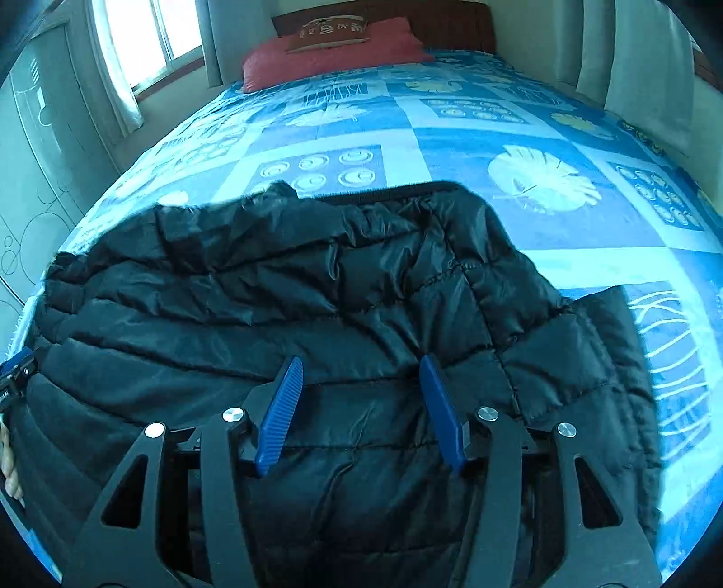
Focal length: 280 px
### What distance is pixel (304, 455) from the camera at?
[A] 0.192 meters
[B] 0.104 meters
B

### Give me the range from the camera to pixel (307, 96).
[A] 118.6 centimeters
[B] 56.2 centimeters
B

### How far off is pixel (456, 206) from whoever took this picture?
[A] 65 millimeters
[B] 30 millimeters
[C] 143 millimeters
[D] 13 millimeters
C

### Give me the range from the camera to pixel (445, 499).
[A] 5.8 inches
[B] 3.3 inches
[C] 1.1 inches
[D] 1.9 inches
B

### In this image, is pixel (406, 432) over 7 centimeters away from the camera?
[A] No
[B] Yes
B

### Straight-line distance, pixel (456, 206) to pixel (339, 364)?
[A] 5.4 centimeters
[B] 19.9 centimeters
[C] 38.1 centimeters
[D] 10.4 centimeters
D

